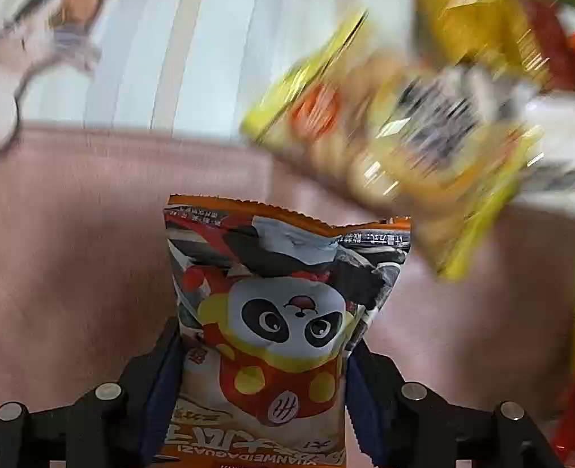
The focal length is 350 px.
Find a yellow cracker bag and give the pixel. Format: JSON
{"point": [391, 143]}
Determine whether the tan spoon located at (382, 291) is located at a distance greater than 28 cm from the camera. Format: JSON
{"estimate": null}
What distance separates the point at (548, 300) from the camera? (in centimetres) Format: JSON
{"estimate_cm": 16.6}
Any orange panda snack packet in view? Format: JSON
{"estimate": true}
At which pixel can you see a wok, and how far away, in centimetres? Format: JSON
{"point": null, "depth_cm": null}
